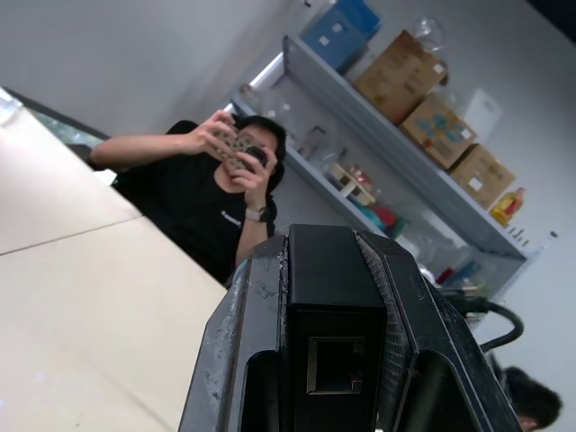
[request] Estimate depth: the point located at (216, 197). Measure in mm. Tell me briefly.
[reply] Its depth is about 1022 millimeters.
[request] Distance of the surface at (52, 256) from the lens? Measure in mm. Tell me briefly.
[reply] Somewhere near 366 millimeters.
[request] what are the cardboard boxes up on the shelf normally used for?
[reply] Storing, packing or shipping things.
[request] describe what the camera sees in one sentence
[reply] A tilted view past a black gripper shows a pale tabletop, a person in dark clothes holding a camera-like device up to their face, part of another person's dark-haired head, and a wall shelf stacked with boxes and assorted items.
[request] What distance is the box located at (328, 297) from the camera at? Measure in mm. Tell me briefly.
[reply] About 69 millimeters from the camera.
